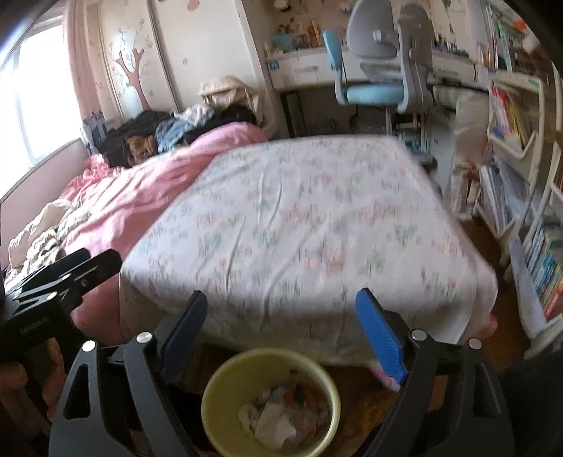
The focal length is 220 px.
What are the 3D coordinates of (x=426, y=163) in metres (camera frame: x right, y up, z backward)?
(0.874, 0.436, -1.037)

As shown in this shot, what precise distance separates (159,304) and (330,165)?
423 millimetres

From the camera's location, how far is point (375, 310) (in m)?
0.087

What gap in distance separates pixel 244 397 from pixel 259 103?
49.63 inches

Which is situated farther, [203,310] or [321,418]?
[321,418]

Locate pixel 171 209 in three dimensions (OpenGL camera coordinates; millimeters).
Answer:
(-237, 58, -424)

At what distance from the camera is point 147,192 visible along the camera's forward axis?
46.4 centimetres

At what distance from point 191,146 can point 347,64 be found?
915mm

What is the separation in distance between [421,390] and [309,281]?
16.9cm

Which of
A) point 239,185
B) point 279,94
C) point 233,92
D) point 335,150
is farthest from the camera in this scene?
point 279,94

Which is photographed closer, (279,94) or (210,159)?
(210,159)

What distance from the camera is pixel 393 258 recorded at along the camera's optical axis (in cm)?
20.2

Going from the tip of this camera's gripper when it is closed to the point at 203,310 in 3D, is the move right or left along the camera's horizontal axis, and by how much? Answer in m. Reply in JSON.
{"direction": "left", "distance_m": 0.041}

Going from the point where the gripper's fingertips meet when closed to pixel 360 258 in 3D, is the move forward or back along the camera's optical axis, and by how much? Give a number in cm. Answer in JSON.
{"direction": "forward", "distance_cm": 8.6}

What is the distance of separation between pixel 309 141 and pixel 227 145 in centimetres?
29.4

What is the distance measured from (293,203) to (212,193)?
199mm

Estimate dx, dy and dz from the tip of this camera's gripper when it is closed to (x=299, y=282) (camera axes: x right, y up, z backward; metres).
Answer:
(0.017, -0.009, -0.082)

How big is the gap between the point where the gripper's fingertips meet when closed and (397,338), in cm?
7.6

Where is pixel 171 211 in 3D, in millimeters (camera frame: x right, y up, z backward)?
(-235, 54, -419)

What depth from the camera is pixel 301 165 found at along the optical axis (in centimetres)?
45.5

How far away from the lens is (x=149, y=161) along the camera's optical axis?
850 millimetres

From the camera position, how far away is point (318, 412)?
1.196 feet

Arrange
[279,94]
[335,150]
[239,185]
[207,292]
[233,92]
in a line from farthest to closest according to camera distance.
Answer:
[279,94] → [233,92] → [335,150] → [239,185] → [207,292]

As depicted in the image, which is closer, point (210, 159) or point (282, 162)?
point (282, 162)

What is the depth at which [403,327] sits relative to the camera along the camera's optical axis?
2.91 inches

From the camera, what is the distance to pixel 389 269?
19.4cm

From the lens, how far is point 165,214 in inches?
16.29
